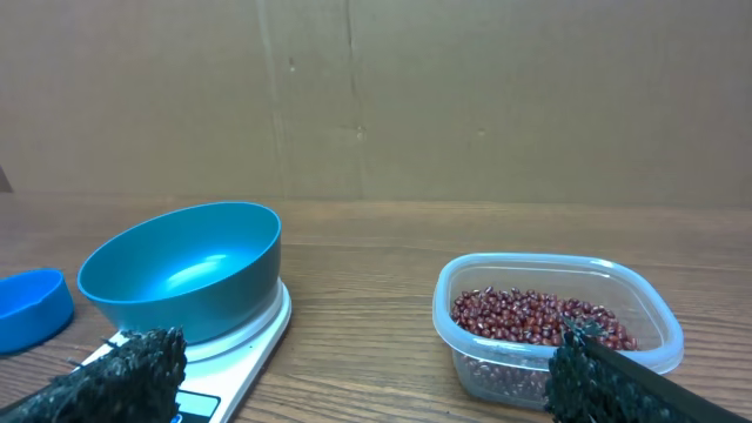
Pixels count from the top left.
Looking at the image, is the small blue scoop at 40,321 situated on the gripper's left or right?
left
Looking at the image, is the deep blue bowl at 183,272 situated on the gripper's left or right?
left
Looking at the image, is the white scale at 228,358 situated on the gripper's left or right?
left
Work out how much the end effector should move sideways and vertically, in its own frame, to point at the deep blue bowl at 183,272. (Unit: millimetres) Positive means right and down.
-202, 156
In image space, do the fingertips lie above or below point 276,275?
Below
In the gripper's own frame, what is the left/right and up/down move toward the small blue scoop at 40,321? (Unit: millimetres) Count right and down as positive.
-331, 185
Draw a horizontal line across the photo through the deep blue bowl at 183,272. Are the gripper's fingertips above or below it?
Below
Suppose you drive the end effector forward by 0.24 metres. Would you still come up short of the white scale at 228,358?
No
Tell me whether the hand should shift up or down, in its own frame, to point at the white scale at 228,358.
down
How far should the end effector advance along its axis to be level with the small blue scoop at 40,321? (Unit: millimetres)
220
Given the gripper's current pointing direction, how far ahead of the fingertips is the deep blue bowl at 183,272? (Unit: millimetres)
266
